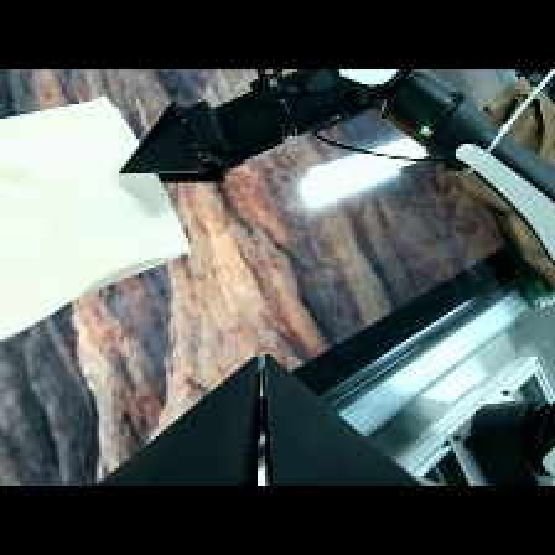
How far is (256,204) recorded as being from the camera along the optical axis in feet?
2.299

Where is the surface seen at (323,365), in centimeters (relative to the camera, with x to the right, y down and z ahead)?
(7.6, 9.2, 69.8)

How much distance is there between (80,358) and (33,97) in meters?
0.262

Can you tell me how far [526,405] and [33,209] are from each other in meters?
0.607

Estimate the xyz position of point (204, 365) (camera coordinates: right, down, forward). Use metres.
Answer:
(-0.055, 0.080, 0.609)

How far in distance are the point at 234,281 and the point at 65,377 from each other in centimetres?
21.0

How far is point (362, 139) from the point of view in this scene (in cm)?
83.1

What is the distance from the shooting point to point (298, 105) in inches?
18.98

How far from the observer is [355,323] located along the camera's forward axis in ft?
2.424

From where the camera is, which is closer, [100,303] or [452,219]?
[100,303]

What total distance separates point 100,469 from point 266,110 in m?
0.342

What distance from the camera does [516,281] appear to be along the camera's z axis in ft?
3.089

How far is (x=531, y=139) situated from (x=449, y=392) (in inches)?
16.81

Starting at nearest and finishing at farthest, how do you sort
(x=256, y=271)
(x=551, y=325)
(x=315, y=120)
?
1. (x=315, y=120)
2. (x=256, y=271)
3. (x=551, y=325)

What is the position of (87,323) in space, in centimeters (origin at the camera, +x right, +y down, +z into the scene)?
(-15.9, 3.4, 55.6)

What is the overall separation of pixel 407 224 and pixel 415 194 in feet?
0.178

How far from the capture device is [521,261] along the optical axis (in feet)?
3.043

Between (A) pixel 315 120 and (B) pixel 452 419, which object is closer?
(A) pixel 315 120

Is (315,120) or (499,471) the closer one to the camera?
(315,120)

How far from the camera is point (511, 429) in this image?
27.99 inches

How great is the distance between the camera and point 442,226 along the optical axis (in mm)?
877

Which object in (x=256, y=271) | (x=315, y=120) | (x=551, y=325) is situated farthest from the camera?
(x=551, y=325)

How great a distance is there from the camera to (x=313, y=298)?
2.335ft
